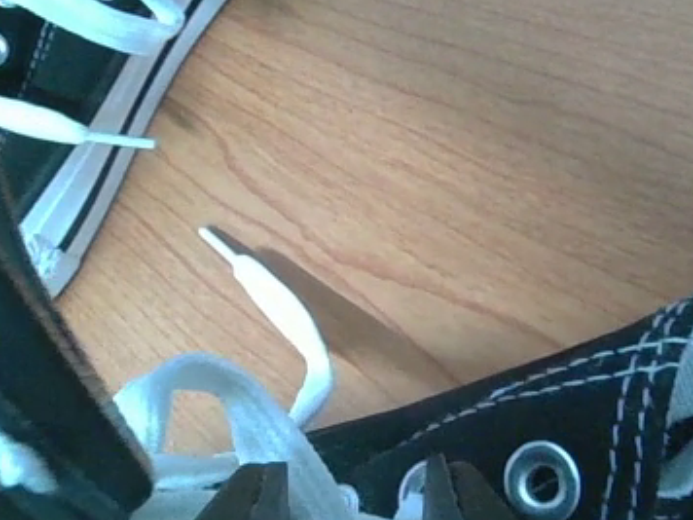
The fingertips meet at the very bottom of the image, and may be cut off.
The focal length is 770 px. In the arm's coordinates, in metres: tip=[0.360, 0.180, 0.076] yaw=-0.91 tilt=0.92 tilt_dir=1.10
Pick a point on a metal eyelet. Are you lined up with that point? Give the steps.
Metal eyelet: at (542, 472)
Going straight down, the gripper lands at: (354, 502)
Offset right in the image ≈ 0.022 m
Offset up in the image ≈ 0.003 m
Image right, in the arm's axes = (cos(yaw), sin(yaw)) = (cos(-0.91), sin(-0.91)) = (0.614, -0.790)
Image up, in the arm's axes = (-sin(yaw), cos(yaw)) = (0.790, 0.614)
Move = offset right × image right + offset up × image up = 0.022 × (0.614, -0.790) + 0.003 × (0.790, 0.614) = (0.016, -0.016) m
Goal = tip + move = (0.360, 0.180) + (0.016, -0.016) = (0.376, 0.164) m
Distance to move = √(0.016² + (-0.016)²) = 0.023 m
Lined up (within 0.02 m)? 0.023 ≥ 0.02, so no
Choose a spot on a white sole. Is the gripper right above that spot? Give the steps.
White sole: at (86, 180)
Going straight down, the gripper lands at: (354, 502)
Offset right in the image ≈ -0.115 m
Offset up in the image ≈ 0.087 m
Image right, in the arm's axes = (cos(yaw), sin(yaw)) = (cos(-0.91), sin(-0.91)) = (0.614, -0.790)
Image up, in the arm's axes = (-sin(yaw), cos(yaw)) = (0.790, 0.614)
Move = offset right × image right + offset up × image up = -0.115 × (0.614, -0.790) + 0.087 × (0.790, 0.614) = (-0.002, 0.144) m
Goal = tip + move = (0.360, 0.180) + (-0.002, 0.144) = (0.358, 0.324) m
Distance to move = √((-0.002)² + 0.144²) = 0.144 m
Lined up (within 0.02 m)? 0.144 ≥ 0.02, so no
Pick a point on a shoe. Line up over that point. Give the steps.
Shoe: at (78, 28)
Going straight down, the gripper lands at: (354, 502)
Offset right in the image ≈ -0.084 m
Offset up in the image ≈ 0.107 m
Image right, in the arm's axes = (cos(yaw), sin(yaw)) = (cos(-0.91), sin(-0.91)) = (0.614, -0.790)
Image up, in the arm's axes = (-sin(yaw), cos(yaw)) = (0.790, 0.614)
Move = offset right × image right + offset up × image up = -0.084 × (0.614, -0.790) + 0.107 × (0.790, 0.614) = (0.033, 0.132) m
Goal = tip + move = (0.360, 0.180) + (0.033, 0.132) = (0.393, 0.312) m
Distance to move = √(0.033² + 0.132²) = 0.136 m
Lined up before moving (within 0.02 m)? 0.136 ≥ 0.02, so no
